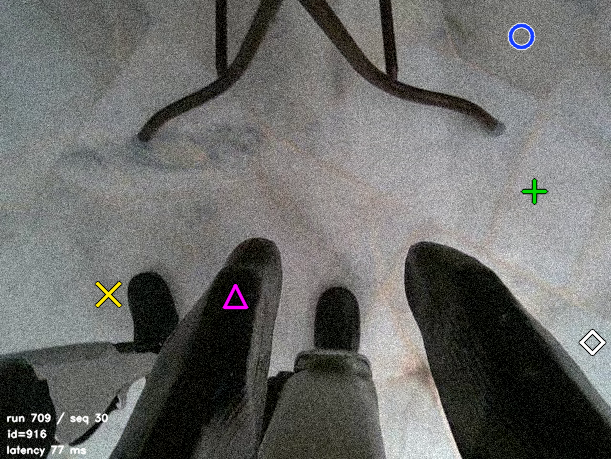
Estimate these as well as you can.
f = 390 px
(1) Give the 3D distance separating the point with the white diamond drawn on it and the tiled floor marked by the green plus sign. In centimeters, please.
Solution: Approximately 26.1 centimeters.
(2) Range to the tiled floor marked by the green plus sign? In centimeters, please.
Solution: The depth is 65.7 centimeters.
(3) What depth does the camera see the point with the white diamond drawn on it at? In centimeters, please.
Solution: Depth: 61.8 centimeters.
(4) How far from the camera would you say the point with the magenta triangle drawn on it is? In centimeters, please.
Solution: Approximately 6.8 centimeters.
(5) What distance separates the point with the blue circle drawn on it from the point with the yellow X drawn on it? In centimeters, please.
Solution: Approximately 87.4 centimeters.
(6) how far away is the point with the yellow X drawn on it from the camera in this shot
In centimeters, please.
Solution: Roughly 67.7 centimeters.
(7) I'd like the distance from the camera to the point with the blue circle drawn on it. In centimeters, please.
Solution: Looks like 69.0 centimeters.
